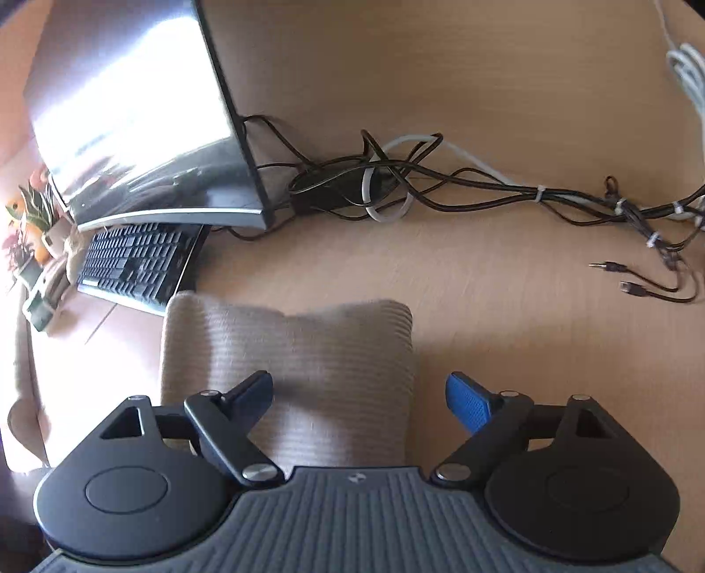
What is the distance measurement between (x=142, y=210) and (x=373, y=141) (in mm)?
296

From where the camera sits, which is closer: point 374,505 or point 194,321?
point 374,505

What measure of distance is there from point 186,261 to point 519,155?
39.4 cm

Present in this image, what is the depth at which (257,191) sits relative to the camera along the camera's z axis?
232 mm

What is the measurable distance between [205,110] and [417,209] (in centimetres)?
23.9

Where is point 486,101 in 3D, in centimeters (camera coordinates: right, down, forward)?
(12.5, -19.2, 26.7)

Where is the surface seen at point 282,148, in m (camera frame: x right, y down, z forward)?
(-0.106, -0.217, 0.440)

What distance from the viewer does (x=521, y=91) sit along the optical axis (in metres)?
0.241

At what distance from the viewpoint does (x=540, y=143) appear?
268 mm

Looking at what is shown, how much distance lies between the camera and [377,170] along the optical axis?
1.130 ft

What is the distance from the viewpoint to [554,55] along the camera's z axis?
0.645 feet

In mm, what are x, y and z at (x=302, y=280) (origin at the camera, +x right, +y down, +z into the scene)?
(-53, -20, 336)

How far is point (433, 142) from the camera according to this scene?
29.8 cm

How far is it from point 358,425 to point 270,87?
41.8cm

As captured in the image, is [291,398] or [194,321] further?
[194,321]

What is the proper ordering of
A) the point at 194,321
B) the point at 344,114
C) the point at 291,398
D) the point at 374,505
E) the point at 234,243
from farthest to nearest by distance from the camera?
1. the point at 234,243
2. the point at 344,114
3. the point at 194,321
4. the point at 291,398
5. the point at 374,505

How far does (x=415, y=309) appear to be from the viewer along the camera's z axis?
268 millimetres

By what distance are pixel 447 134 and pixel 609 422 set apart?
12.60 inches

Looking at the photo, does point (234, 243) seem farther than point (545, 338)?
Yes

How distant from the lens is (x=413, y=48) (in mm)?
258

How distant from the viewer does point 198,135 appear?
22.3 centimetres

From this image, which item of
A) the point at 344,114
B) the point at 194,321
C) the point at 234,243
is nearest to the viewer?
the point at 194,321

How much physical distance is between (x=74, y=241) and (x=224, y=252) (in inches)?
21.51
